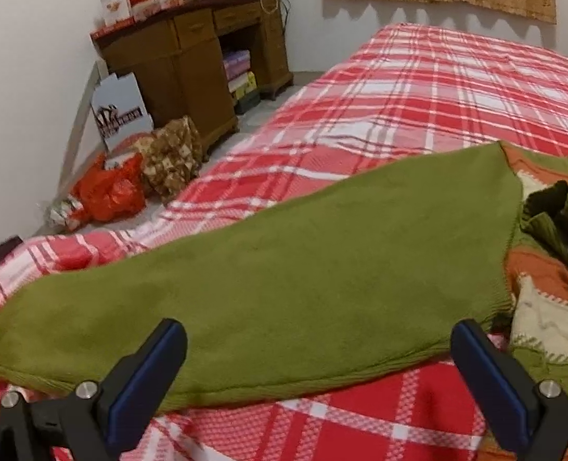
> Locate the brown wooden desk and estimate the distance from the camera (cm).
(190, 58), 123 centimeters
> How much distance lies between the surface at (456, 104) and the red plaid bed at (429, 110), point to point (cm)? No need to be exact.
5 centimeters
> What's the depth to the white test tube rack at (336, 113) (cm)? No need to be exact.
Not found
